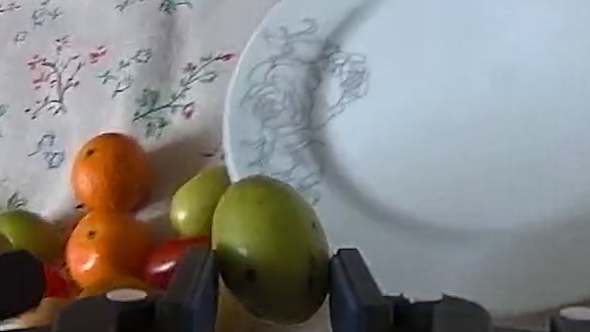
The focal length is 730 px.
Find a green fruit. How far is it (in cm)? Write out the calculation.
Pixel: (270, 245)
Endpoints: (251, 176), (291, 323)
Apparent size = √((291 - 251)² + (323 - 176)²) = 152 px
Physical size ≈ 3.1 cm
Distance from the camera = focal length · physical size / apparent size = 730 · 3.1 / 152 = 14.9 cm
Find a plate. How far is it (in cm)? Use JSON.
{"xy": [509, 103], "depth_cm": 26.1}
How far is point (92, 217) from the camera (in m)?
0.264
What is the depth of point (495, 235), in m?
0.223
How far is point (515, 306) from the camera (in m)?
0.201
